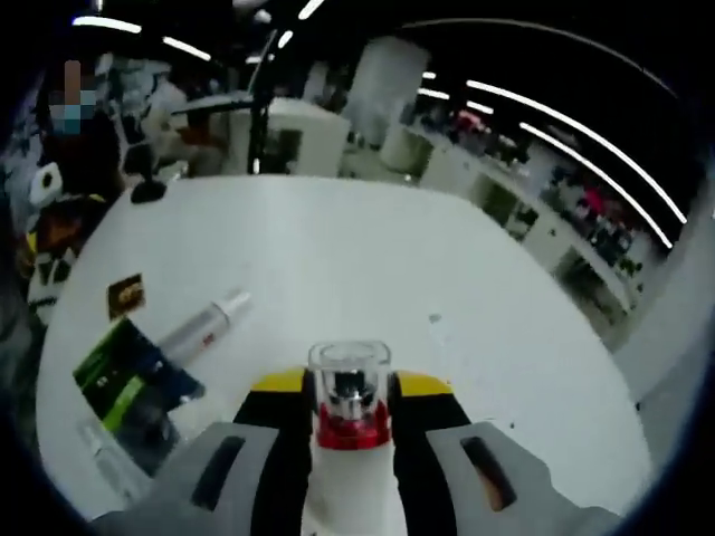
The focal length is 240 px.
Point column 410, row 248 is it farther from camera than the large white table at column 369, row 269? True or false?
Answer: true
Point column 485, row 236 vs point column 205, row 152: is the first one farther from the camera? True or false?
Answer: false
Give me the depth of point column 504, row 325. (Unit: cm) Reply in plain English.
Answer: Point column 504, row 325 has a depth from the camera of 35.4 cm.
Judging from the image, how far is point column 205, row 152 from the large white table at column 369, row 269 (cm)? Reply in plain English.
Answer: The estimated distance from the large white table at column 369, row 269 to point column 205, row 152 is 156.2 cm.
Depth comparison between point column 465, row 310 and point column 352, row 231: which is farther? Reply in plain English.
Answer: Looking at point column 465, row 310 and point column 352, row 231, the one further back is point column 352, row 231.
